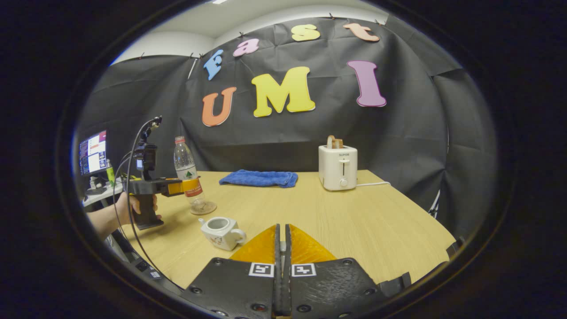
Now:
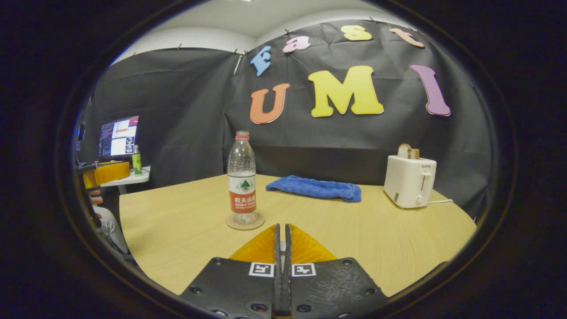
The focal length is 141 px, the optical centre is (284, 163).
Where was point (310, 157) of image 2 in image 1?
[254, 153]
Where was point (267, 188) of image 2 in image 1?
[220, 182]
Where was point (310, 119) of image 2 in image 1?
[253, 119]
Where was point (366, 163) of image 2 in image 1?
[303, 154]
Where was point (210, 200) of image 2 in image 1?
[178, 198]
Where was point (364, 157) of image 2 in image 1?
[300, 149]
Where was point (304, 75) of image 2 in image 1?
[248, 78]
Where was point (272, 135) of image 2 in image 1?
[222, 135]
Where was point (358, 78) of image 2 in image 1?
[294, 79]
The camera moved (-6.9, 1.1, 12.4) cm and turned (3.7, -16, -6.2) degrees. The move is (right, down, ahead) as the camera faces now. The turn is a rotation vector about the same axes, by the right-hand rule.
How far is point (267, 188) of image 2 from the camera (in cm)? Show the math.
Match in image 1: (220, 182)
Lens distortion: too large to triangulate
Depth by eye ≈ 54.5 cm
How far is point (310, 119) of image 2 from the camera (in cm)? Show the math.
Match in image 1: (253, 119)
Lens distortion: too large to triangulate
Depth by eye ≈ 68.4 cm
